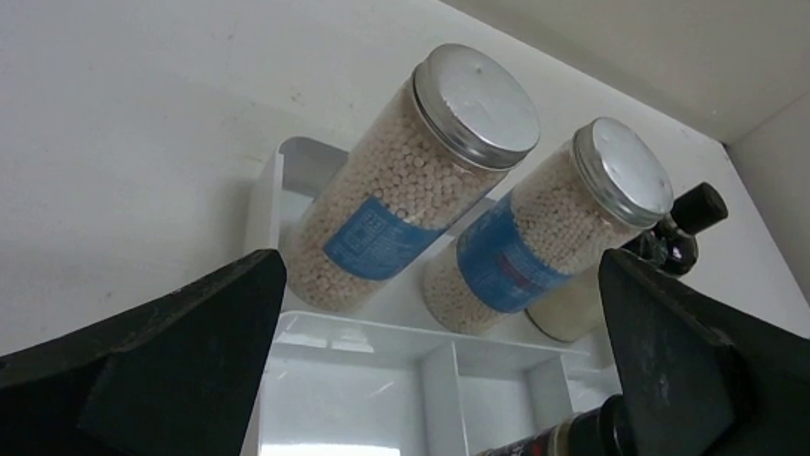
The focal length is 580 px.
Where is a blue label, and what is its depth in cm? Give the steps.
Position in the image: (503, 272)
Edge pixels: (475, 222), (534, 301)
Apparent span = sqrt((534 - 475)**2 + (301 - 222)**2) = 99 px
True span ~ 5.4 cm
Distance = focal length * true span / apparent span = 580 * 5.4 / 99 = 31.6 cm
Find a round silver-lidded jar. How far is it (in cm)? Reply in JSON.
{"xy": [459, 124], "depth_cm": 21.7}
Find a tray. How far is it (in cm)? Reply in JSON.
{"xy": [376, 406], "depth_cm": 29.6}
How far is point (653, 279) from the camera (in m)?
0.115
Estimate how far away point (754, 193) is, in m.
0.874
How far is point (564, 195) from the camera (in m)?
0.280
